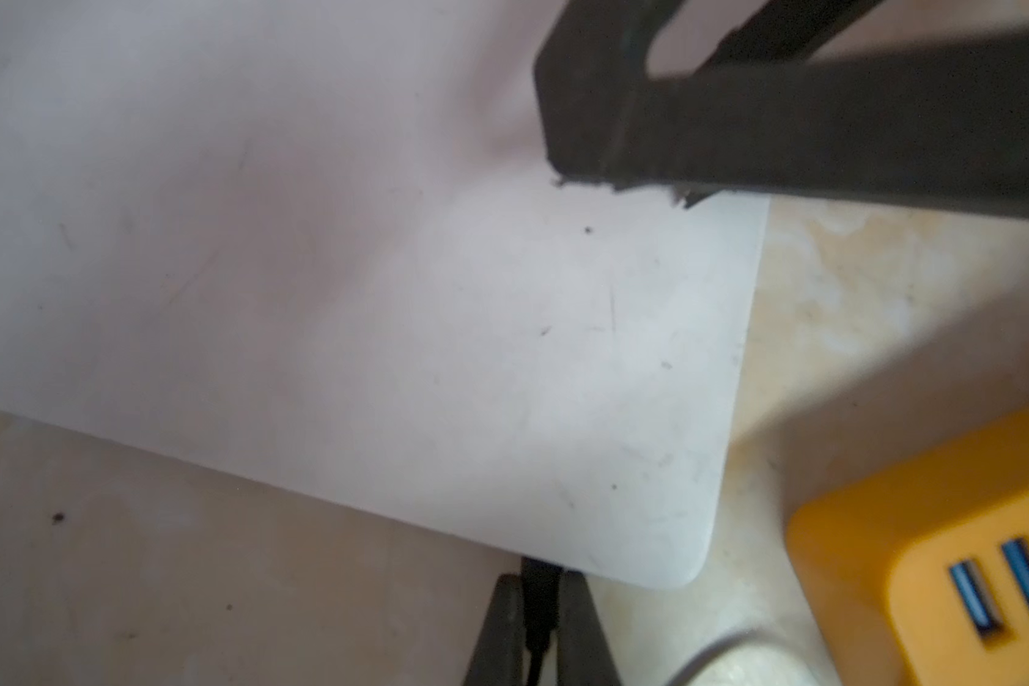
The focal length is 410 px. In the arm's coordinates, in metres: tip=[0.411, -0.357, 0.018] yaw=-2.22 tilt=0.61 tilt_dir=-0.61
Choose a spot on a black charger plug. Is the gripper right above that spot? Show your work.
Black charger plug: at (542, 603)
Where the gripper would land: (537, 595)
Offset right in the image ≈ 0.001 m
Offset up in the image ≈ 0.000 m
Image right, in the arm's axes = (cos(yaw), sin(yaw)) = (cos(-2.22), sin(-2.22)) = (-0.605, -0.797)
Image up, in the arm's axes = (-sin(yaw), cos(yaw)) = (0.797, -0.605)
Move = offset right · image right + offset up · image up = 0.001 · (-0.605, -0.797) + 0.000 · (0.797, -0.605) = (-0.001, -0.001) m
Target = tip + move = (0.411, -0.357) + (-0.001, -0.001) = (0.410, -0.358) m
Distance to move = √((-0.001)² + (-0.001)²) = 0.001 m
Lined up (within 0.02 m)? 0.001 < 0.02, so yes
